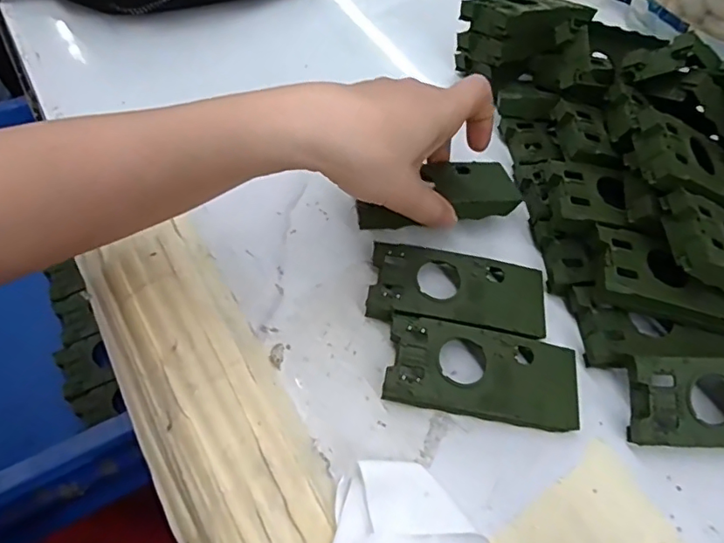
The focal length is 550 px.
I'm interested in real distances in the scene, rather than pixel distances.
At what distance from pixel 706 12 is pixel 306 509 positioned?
1.517 feet

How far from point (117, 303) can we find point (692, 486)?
332 millimetres

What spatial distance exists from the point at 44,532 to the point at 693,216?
1.775 ft

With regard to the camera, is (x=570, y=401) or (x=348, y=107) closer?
(x=348, y=107)

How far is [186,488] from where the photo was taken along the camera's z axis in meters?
0.281

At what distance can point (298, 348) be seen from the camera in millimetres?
322

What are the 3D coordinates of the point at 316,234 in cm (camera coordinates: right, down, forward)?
(-3.0, -2.5, 36.0)

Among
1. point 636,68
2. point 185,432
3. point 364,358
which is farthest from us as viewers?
point 636,68

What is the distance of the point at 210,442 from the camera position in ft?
0.936

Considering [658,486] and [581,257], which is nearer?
[658,486]

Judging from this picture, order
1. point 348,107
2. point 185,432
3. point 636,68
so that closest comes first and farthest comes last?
point 348,107
point 185,432
point 636,68

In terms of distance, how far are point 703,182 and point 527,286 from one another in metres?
0.113

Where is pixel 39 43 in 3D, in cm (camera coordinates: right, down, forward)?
(-26.8, -19.0, 43.7)

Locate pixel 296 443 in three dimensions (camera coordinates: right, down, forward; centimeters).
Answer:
(-3.5, 9.0, 29.4)

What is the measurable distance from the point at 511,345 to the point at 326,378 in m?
0.106

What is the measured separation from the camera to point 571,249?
0.340 meters

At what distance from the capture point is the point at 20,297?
1.625 feet

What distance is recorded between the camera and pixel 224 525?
10.69 inches

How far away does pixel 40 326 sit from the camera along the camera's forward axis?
498mm

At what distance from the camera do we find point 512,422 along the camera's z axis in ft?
0.968

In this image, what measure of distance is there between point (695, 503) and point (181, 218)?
0.333 meters

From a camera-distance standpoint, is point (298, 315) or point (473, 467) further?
point (298, 315)

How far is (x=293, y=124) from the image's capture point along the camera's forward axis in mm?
245
